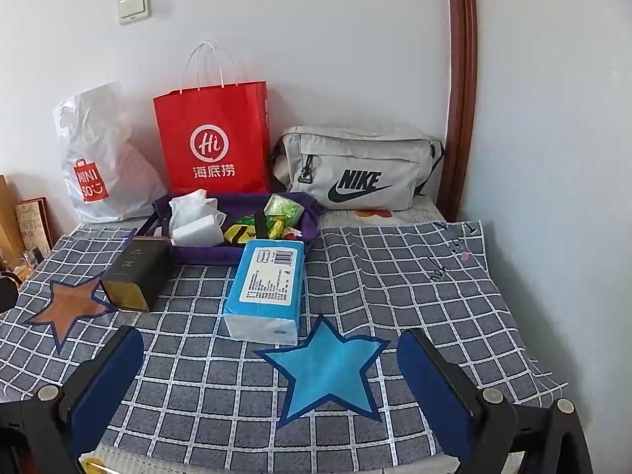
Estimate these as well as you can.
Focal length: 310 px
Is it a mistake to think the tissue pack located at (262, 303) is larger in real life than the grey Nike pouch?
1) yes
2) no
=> 1
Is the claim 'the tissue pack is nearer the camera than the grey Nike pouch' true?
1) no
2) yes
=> 2
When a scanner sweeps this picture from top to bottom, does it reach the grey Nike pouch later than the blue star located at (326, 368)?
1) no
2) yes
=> 1
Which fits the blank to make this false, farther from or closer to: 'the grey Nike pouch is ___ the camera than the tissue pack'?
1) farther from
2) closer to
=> 2
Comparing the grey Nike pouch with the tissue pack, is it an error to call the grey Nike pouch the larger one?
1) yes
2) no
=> 2
